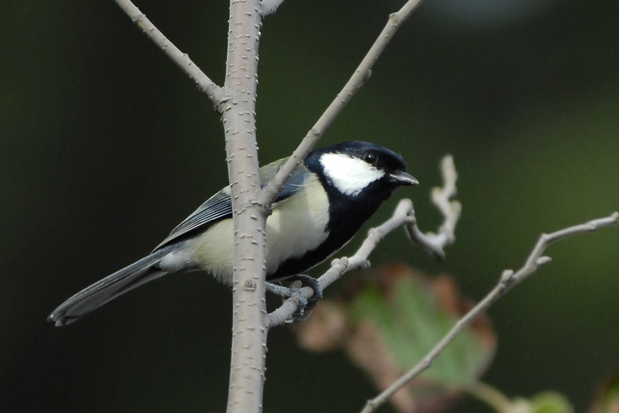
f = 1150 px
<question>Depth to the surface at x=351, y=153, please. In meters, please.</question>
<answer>Around 0.415 meters</answer>
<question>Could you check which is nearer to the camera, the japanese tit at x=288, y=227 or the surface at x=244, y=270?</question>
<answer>The surface at x=244, y=270</answer>
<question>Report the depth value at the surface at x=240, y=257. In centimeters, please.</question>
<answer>Around 26.9 centimeters</answer>
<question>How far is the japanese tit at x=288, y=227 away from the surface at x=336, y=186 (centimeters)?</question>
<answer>Around 2.8 centimeters</answer>
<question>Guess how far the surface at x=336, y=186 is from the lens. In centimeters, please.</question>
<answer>Around 40.2 centimeters</answer>
